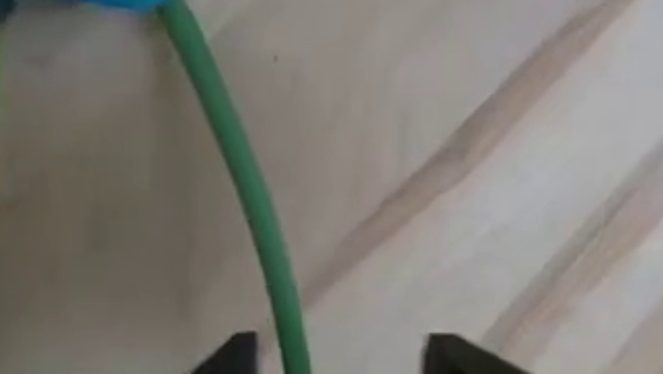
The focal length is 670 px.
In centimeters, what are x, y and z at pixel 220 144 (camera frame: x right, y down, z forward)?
(-1.9, -0.7, 11.2)

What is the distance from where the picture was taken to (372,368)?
0.143 m

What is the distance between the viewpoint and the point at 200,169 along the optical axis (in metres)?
0.111

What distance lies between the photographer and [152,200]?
0.353 feet

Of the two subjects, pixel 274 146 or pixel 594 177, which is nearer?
pixel 274 146

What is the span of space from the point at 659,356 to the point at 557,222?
0.239 feet

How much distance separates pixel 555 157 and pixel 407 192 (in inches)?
1.70

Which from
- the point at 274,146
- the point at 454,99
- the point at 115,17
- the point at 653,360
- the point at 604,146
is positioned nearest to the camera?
the point at 115,17

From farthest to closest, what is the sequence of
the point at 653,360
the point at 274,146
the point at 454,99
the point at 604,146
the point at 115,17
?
the point at 653,360
the point at 604,146
the point at 454,99
the point at 274,146
the point at 115,17

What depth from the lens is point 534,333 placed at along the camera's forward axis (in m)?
0.171

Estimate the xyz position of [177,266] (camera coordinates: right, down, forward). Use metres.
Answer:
(-0.027, 0.014, 0.113)

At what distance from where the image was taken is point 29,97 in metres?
0.092

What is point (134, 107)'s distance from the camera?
0.334 feet

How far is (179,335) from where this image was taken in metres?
0.116

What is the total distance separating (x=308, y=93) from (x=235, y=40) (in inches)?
0.67

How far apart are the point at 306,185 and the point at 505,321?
70mm

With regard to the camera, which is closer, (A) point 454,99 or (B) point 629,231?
(A) point 454,99

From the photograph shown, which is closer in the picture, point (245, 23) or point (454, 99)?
point (245, 23)

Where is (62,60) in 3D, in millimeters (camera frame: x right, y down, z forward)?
(-38, -18, 93)

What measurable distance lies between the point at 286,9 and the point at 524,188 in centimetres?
7.3

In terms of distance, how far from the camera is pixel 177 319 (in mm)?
115

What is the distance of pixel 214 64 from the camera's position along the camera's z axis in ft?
0.350

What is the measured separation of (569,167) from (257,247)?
83 millimetres
